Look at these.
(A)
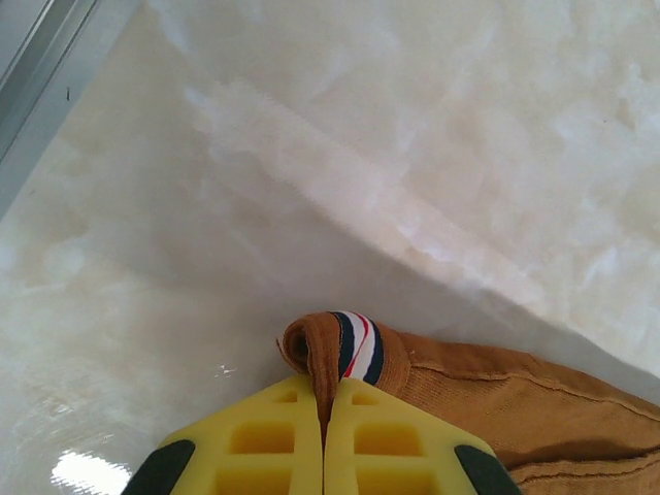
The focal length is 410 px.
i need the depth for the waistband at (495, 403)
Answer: about 134mm
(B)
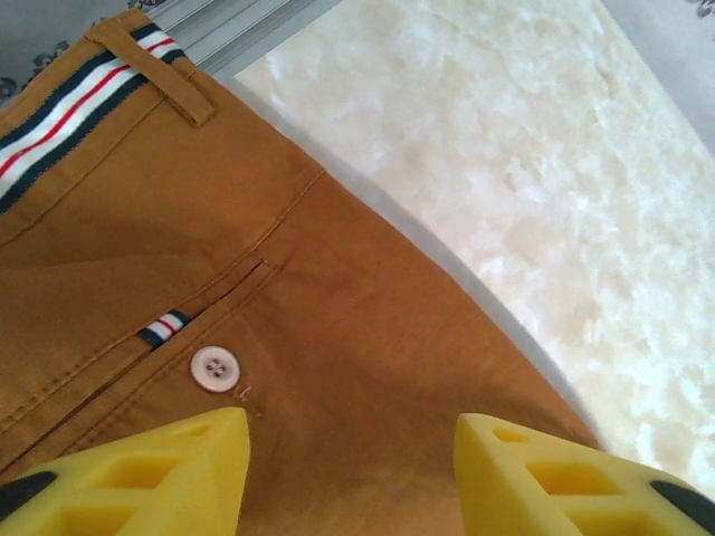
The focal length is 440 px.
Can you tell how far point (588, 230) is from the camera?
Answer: about 288mm
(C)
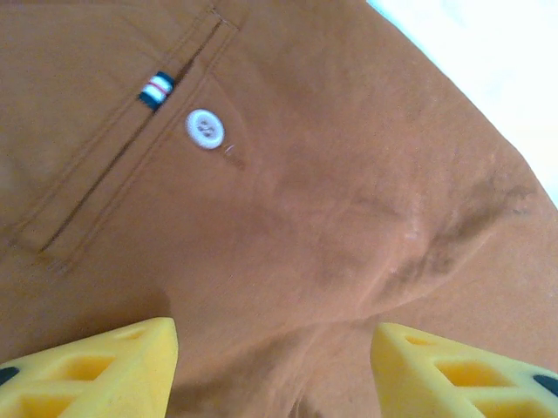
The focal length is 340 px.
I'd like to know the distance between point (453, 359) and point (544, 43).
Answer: about 300mm
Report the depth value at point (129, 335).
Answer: about 80mm
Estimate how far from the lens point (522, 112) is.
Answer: about 258mm
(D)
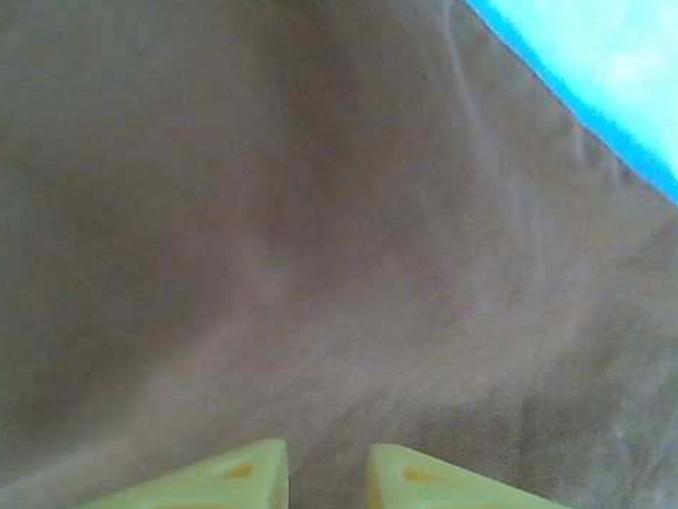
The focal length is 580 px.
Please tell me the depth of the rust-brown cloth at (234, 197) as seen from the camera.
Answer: about 131mm
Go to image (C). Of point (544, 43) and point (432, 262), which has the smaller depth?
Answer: point (432, 262)
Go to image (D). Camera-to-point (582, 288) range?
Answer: about 181mm
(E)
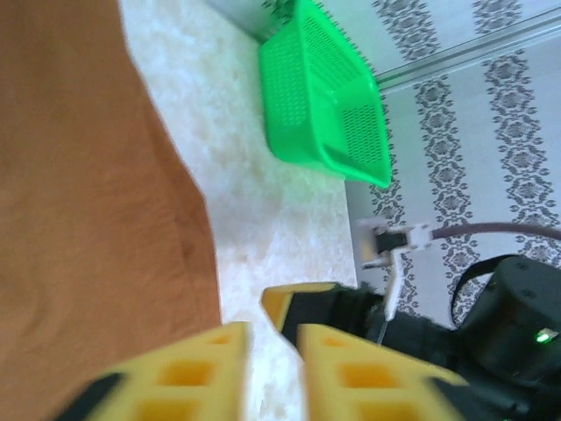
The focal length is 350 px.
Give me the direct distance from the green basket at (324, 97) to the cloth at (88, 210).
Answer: about 596mm
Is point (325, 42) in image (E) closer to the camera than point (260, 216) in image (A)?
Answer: no
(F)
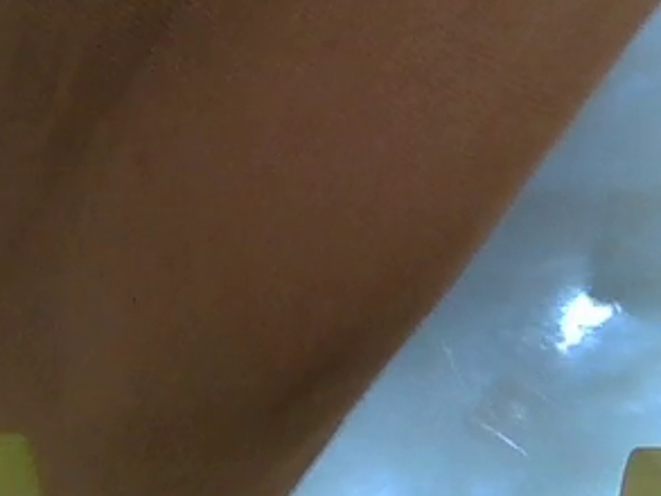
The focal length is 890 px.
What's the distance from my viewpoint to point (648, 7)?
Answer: about 96mm
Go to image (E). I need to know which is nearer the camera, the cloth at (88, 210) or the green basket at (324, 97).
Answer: the cloth
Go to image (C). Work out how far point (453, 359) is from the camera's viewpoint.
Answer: about 71mm
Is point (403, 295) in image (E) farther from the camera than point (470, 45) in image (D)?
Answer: yes
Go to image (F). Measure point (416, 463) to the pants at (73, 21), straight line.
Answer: about 79mm
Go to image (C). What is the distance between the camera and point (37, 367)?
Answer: about 65mm
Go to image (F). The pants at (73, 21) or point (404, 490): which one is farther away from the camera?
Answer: point (404, 490)
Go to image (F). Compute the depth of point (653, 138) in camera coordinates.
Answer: about 106mm
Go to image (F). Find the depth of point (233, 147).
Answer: about 112mm
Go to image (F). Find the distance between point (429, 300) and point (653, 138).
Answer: about 35mm
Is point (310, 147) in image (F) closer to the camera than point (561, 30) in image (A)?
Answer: yes
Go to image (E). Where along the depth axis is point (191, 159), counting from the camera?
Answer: about 392mm
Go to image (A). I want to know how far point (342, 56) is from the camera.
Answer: about 115mm
